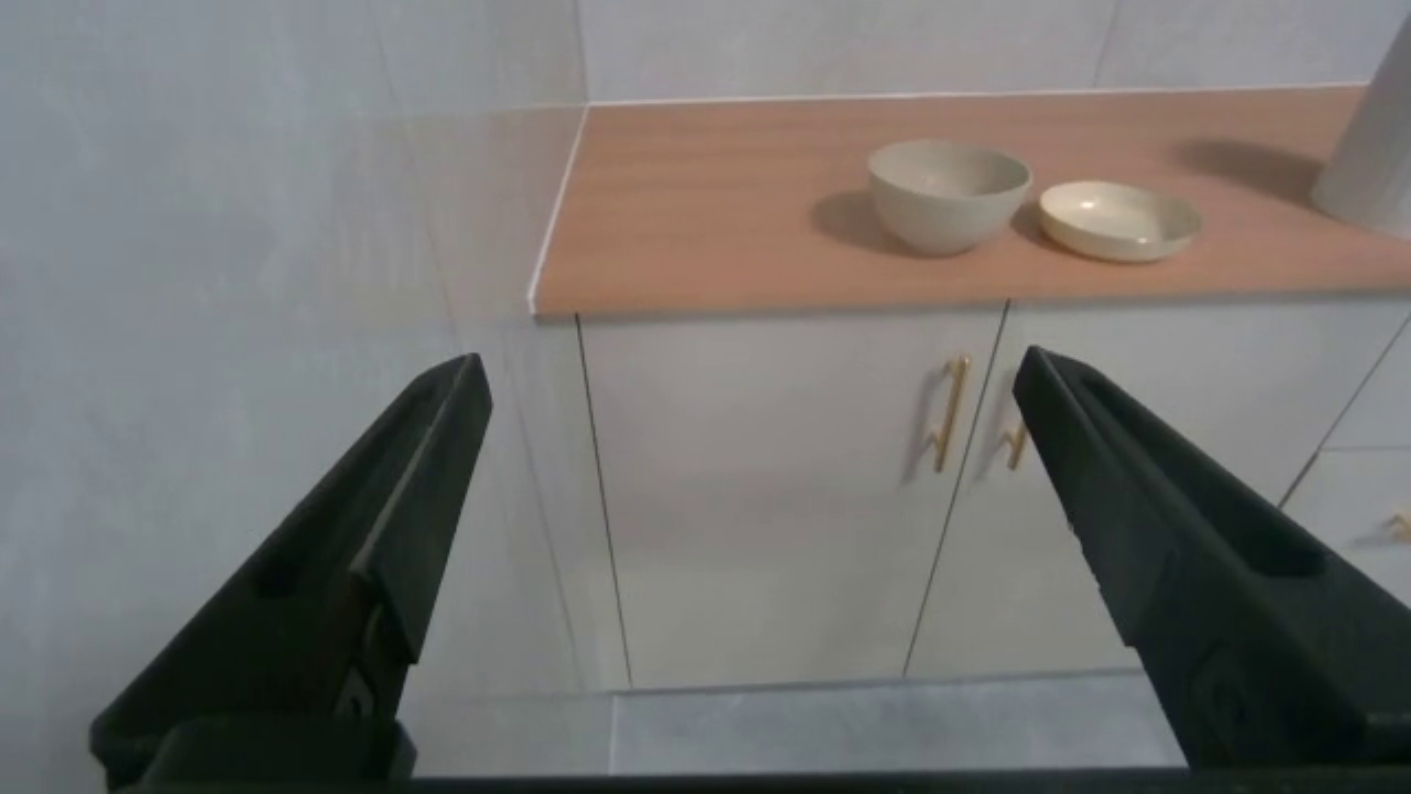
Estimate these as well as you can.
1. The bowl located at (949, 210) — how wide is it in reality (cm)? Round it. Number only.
12
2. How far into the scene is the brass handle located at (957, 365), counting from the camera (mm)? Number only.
666
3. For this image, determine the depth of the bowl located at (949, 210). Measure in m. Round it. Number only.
0.60
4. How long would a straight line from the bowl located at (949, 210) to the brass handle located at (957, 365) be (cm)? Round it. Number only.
15
